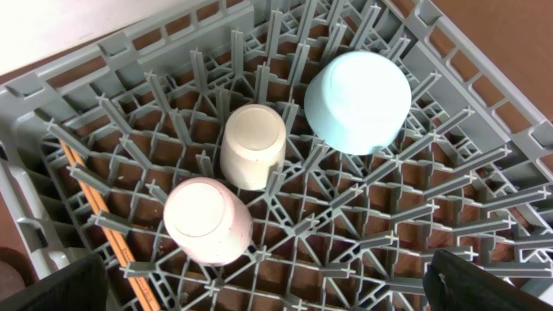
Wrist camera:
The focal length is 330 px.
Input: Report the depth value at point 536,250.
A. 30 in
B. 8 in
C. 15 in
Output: C
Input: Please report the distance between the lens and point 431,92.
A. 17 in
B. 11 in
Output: A
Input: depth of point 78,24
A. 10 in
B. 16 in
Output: B
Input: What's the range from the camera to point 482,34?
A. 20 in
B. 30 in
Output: A
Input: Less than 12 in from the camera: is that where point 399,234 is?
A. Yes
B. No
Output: B
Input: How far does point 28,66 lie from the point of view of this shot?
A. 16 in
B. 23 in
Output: A
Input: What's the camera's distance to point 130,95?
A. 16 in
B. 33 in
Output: A
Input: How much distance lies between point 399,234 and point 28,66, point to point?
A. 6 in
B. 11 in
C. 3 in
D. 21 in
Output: D
